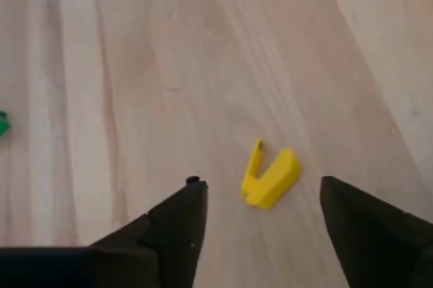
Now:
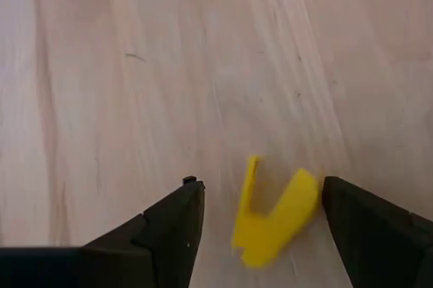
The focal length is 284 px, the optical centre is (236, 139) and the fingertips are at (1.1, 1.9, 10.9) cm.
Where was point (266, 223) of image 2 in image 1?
[262, 181]
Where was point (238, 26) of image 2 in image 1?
[239, 68]
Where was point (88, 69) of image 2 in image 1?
[140, 101]
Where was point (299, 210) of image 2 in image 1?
[281, 172]
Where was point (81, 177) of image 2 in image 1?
[136, 174]
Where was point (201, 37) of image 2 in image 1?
[215, 75]
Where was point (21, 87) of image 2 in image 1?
[92, 120]
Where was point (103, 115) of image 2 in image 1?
[152, 131]
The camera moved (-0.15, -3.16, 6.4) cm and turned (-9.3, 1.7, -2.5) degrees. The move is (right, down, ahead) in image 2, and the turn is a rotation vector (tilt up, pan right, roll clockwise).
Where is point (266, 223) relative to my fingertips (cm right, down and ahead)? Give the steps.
Match in image 1: (262, 181)
Lens distortion: small
With the camera's turn undone = (262, 181) rotated by (9.3, -1.7, 2.5) degrees = (252, 135)
Disparity in y = 135 - 223 = -88 px
Pixels from centre = 135 - 139 = -4 px
Depth = (focal length * move down - pixels from centre * move ahead) / disparity = (284 * (-3.16) - (-4) * 6.4) / (-88) = (-897.44 - (-25.6)) / (-88) = -871.84 / (-88) = 9.9 cm
Right of the camera = (x - centre x) * depth / focal length = (266 - 236) * 9.9 / 284 = 1.0 cm
Down from the camera = (y - centre y) * depth / focal length = (223 - 139) * 9.9 / 284 = 2.9 cm
From the fingertips = (right, down, depth) - fingertips = (1.0, 2.9, 9.9) - (1.1, 1.9, 10.9) = (-0.1, 1.0, -1.0) cm
If I closed now, would that point be between the fingertips? yes
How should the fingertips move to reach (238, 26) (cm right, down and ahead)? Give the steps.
Match in image 1: (239, 68)
Lens distortion: small
With the camera's turn undone = (239, 68) rotated by (9.3, -1.7, 2.5) degrees = (235, 17)
Disparity in y = 17 - 26 = -9 px, too small to triangulate
Depth by eye: about 12.7 cm
Right of the camera = (x - centre x) * depth / focal length = (238 - 236) * 12.7 / 284 = 0.1 cm
Down from the camera = (y - centre y) * depth / focal length = (26 - 139) * 12.7 / 284 = -5.1 cm
From the fingertips = (right, down, depth) - fingertips = (0.1, -5.1, 12.7) - (1.1, 1.9, 10.9) = (-1.0, -7.0, 1.8) cm
If I closed now, would that point be between the fingertips? no
